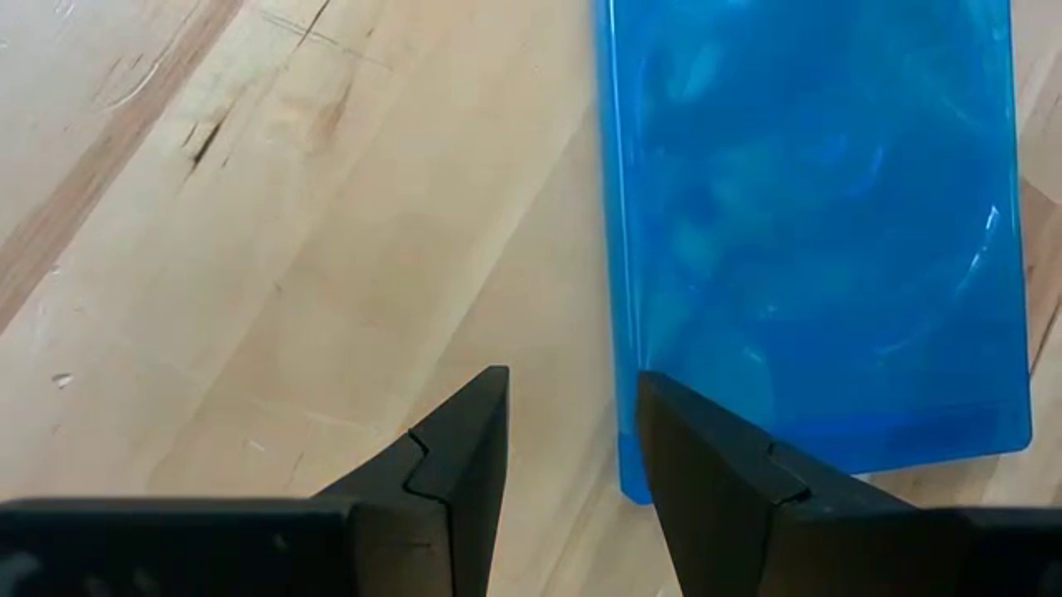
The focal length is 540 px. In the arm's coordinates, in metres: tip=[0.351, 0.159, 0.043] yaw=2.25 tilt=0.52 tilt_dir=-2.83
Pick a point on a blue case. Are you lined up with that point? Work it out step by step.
Blue case: pixel (808, 143)
Going straight down, the gripper lands at: (544, 391)
Offset right in the picture ≈ 0.076 m
Offset up in the picture ≈ 0.072 m
Picture right, in the arm's axes = (cos(yaw), sin(yaw)) = (cos(2.25), sin(2.25)) = (-0.628, 0.778)
Picture up, in the arm's axes = (-sin(yaw), cos(yaw)) = (-0.778, -0.628)
Move = offset right × picture right + offset up × picture up = 0.076 × (-0.628, 0.778) + 0.072 × (-0.778, -0.628) = (-0.104, 0.014) m
Goal = tip + move = (0.351, 0.159) + (-0.104, 0.014) = (0.247, 0.173) m
Distance to move = √((-0.104)² + 0.014²) = 0.105 m
Lined up (within 0.02 m)? 0.105 ≥ 0.02, so no
